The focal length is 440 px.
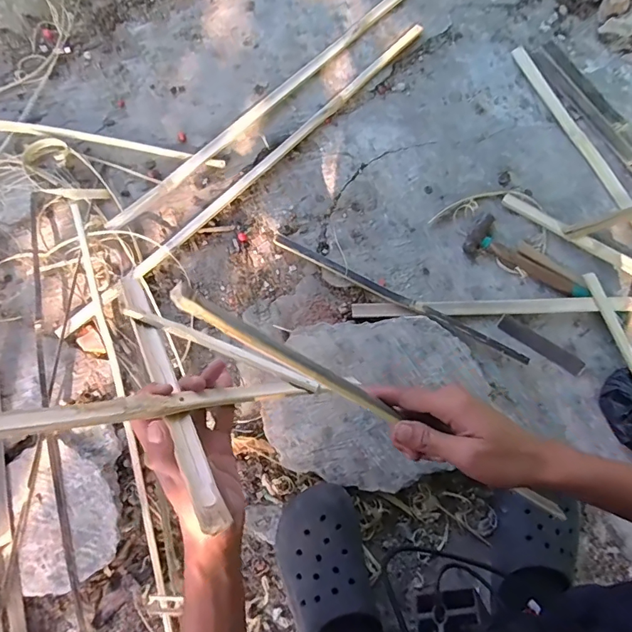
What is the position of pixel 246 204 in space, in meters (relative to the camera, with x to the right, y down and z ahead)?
(-0.127, -0.204, 0.803)

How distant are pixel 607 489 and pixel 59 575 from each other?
2.172 ft

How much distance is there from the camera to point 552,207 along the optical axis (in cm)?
81.2

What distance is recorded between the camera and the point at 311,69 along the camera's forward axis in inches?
34.18

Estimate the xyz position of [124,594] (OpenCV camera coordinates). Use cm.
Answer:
(-26.7, 38.9, 61.2)

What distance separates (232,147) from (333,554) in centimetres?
70.8

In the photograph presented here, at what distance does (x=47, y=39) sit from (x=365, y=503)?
3.518 feet

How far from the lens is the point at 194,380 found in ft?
1.39

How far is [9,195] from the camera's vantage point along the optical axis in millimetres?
785

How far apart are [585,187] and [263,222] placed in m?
0.61

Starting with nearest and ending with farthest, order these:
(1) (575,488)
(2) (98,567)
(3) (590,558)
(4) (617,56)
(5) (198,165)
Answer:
(1) (575,488), (2) (98,567), (3) (590,558), (5) (198,165), (4) (617,56)

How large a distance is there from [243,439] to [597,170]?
2.659 ft

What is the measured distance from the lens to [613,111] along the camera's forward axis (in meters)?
0.88

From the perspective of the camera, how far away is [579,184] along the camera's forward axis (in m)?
0.82

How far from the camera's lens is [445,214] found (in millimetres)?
779

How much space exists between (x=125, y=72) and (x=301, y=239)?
0.52 m

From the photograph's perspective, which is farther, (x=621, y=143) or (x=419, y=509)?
(x=621, y=143)

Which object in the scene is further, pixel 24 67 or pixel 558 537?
pixel 24 67

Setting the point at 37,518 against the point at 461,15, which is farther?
the point at 461,15

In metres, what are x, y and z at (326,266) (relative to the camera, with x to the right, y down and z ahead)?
(0.018, -0.085, 0.745)

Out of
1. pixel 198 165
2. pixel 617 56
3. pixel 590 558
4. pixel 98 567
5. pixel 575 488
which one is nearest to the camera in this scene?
pixel 575 488

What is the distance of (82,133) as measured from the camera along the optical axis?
2.726 feet

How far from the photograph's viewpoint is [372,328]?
0.67 meters
